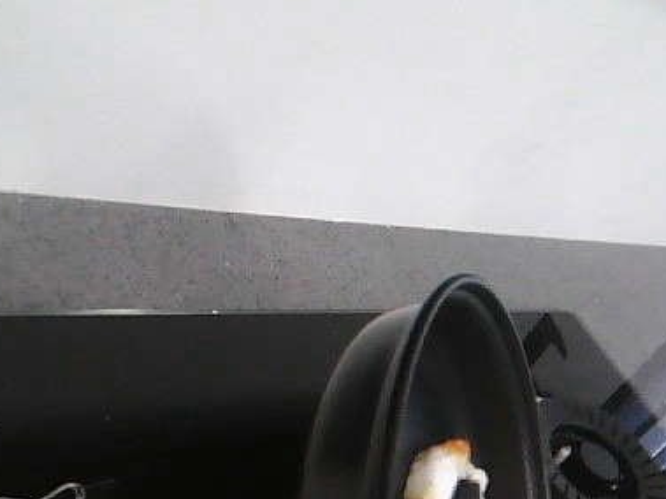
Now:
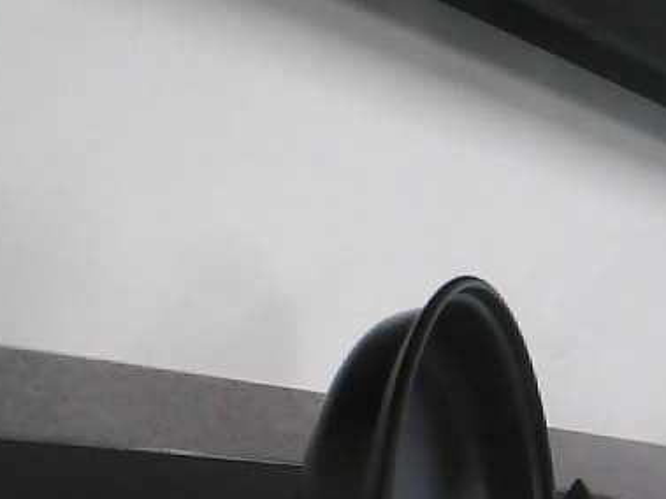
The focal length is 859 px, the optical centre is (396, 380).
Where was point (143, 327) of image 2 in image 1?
[57, 156]
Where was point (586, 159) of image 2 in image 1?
out of view
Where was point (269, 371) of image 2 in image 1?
[209, 196]
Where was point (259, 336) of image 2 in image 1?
[195, 158]
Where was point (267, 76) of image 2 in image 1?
out of view
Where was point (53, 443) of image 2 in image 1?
out of view
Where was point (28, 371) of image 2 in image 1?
out of view
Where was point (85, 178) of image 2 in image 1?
out of view
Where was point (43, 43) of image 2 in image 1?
out of view
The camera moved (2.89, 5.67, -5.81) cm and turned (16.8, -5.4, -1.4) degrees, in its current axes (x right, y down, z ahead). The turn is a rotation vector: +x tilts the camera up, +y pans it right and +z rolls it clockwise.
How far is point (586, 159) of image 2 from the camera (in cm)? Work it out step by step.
In image 1: out of view, so can't triangulate
Depth by eye ≈ 65.0 cm
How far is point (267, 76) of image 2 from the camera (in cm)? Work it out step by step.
In image 1: out of view, so can't triangulate
Depth by eye ≈ 52.1 cm
